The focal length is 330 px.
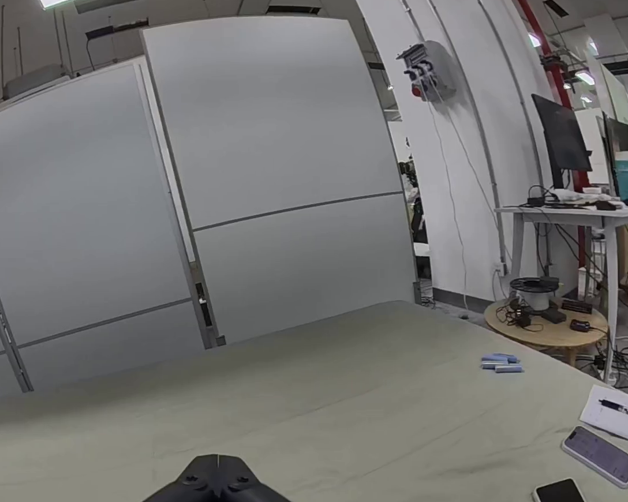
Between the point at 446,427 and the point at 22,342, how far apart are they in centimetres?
173.3

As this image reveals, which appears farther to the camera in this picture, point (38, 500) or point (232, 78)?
point (232, 78)

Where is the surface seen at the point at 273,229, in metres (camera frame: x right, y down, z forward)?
(-0.189, -0.104, 1.565)

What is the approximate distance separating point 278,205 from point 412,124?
1.521 meters

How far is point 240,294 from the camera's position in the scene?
4.927ft

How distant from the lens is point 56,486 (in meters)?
0.368

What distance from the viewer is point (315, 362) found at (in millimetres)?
865

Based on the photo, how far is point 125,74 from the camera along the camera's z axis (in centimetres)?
129.5

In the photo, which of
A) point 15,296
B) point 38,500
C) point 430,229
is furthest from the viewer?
point 430,229

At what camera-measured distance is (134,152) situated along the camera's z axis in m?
1.320

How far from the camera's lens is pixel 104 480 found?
40.8cm

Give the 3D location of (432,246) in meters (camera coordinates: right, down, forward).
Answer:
(0.953, -0.066, 2.593)

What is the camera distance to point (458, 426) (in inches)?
20.47

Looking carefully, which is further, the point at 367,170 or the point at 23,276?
the point at 367,170

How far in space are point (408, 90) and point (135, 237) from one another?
7.304ft

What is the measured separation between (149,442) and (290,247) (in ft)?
3.810

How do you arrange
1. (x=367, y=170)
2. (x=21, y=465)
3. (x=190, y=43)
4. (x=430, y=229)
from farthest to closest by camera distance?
(x=430, y=229) > (x=367, y=170) > (x=190, y=43) > (x=21, y=465)

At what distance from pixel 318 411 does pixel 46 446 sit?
2.180ft

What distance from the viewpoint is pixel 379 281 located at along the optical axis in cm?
181.5

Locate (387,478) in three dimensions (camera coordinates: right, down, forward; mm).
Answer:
(135, 331, 420)

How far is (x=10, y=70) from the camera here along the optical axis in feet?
12.938

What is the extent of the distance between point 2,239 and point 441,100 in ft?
8.911

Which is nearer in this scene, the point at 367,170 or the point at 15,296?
the point at 15,296
